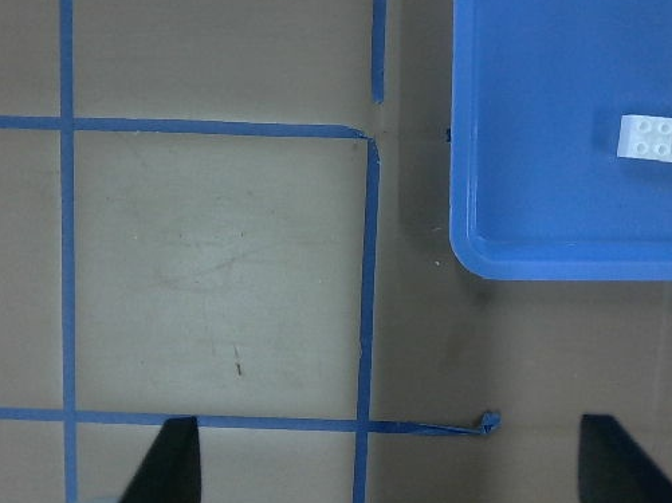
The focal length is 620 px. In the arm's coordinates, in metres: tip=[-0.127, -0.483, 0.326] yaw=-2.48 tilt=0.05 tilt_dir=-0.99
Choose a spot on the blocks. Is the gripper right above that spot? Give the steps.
Blocks: at (669, 138)
Going straight down, the gripper lands at: (361, 246)
Offset right in the picture ≈ 0.231 m
Offset up in the picture ≈ 0.079 m
Picture right, in the arm's axes = (cos(yaw), sin(yaw)) = (cos(-2.48), sin(-2.48)) = (-0.789, -0.614)
Picture up, in the arm's axes = (-sin(yaw), cos(yaw)) = (0.614, -0.789)
Move = offset right × picture right + offset up × picture up = 0.231 × (-0.789, -0.614) + 0.079 × (0.614, -0.789) = (-0.134, -0.204) m
Target = tip + move = (-0.127, -0.483) + (-0.134, -0.204) = (-0.261, -0.687) m
Distance to move = √((-0.134)² + (-0.204)²) = 0.244 m
Lined up (within 0.02 m)? 0.244 ≥ 0.02, so no
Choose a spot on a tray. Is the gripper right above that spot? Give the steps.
Tray: at (475, 252)
Going straight down, the gripper lands at: (361, 246)
Offset right in the picture ≈ 0.084 m
Offset up in the picture ≈ -0.002 m
Picture right, in the arm's axes = (cos(yaw), sin(yaw)) = (cos(-2.48), sin(-2.48)) = (-0.789, -0.614)
Picture up, in the arm's axes = (-sin(yaw), cos(yaw)) = (0.614, -0.789)
Move = offset right × picture right + offset up × picture up = 0.084 × (-0.789, -0.614) + (-0.002) × (0.614, -0.789) = (-0.068, -0.050) m
Target = tip + move = (-0.127, -0.483) + (-0.068, -0.050) = (-0.195, -0.533) m
Distance to move = √((-0.068)² + (-0.050)²) = 0.084 m
Lined up (within 0.02 m)? 0.084 ≥ 0.02, so no
